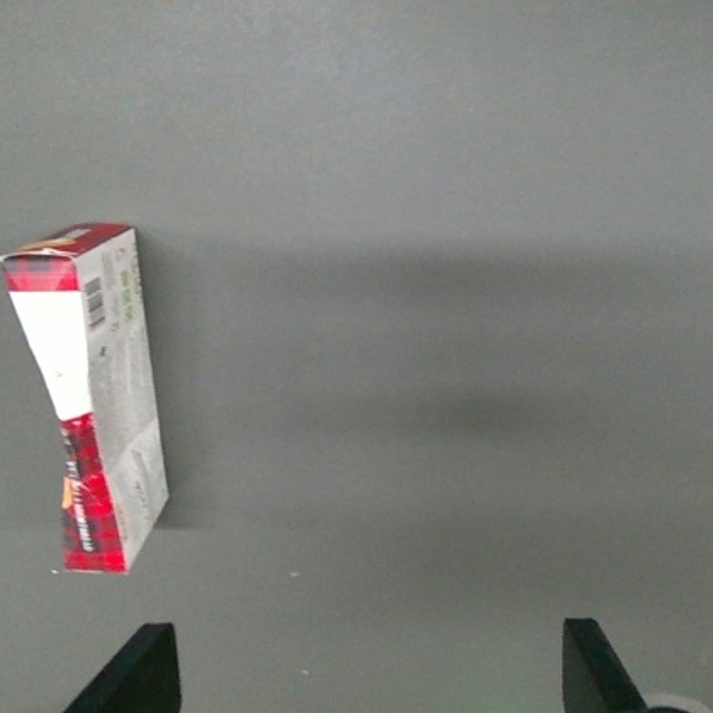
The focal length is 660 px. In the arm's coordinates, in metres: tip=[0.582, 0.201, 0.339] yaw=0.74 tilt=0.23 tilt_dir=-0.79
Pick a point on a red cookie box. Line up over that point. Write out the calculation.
Red cookie box: at (89, 398)
Going straight down, the gripper lands at: (388, 310)
Gap right in the picture ≈ -0.179 m
Gap up in the picture ≈ -0.028 m
Picture right, in the arm's axes = (cos(yaw), sin(yaw)) = (cos(0.74), sin(0.74)) = (0.738, 0.674)
Picture up, in the arm's axes = (-sin(yaw), cos(yaw)) = (-0.674, 0.738)
Move = gap right × picture right + gap up × picture up = -0.179 × (0.738, 0.674) + (-0.028) × (-0.674, 0.738) = (-0.113, -0.141) m
Target = tip + move = (0.582, 0.201) + (-0.113, -0.141) = (0.469, 0.060) m
Distance to move = √((-0.113)² + (-0.141)²) = 0.181 m
Lined up to begin with (within 0.02 m)? 0.181 ≥ 0.02, so no
